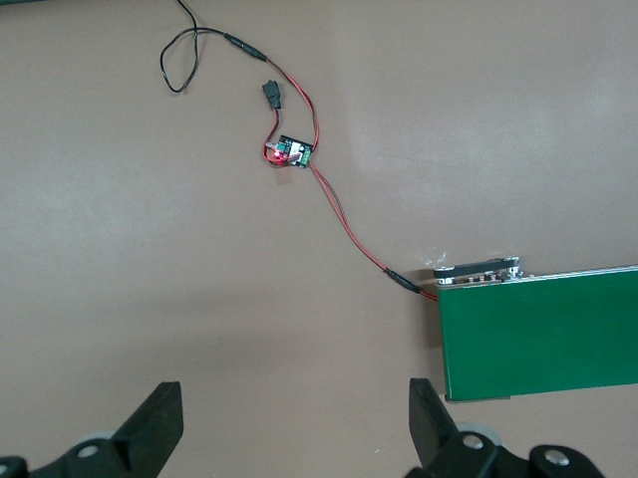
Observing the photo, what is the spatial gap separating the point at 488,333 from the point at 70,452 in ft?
1.60

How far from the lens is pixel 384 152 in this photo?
0.56 meters

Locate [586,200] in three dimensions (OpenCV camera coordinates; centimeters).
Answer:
(38.0, -6.2, 55.0)

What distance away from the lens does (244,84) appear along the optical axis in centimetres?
55.3

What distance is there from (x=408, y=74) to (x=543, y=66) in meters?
0.19

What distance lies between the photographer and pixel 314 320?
571 millimetres

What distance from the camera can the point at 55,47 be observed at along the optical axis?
55.5cm

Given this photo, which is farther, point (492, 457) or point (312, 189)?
point (312, 189)

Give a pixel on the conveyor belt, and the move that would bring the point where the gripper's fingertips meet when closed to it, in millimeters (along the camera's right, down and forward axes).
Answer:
(539,334), offset (291, 55, 330)

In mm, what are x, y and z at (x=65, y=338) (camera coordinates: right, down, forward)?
(-390, 144, 581)

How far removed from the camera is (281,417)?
1.904 ft

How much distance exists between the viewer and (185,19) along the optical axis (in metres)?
0.55

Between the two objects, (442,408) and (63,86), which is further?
(63,86)

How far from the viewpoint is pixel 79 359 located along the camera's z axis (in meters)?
0.58

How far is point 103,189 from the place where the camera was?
56.7 cm

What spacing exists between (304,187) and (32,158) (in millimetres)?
406

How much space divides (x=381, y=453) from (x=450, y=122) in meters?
0.50

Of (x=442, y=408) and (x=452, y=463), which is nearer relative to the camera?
(x=452, y=463)
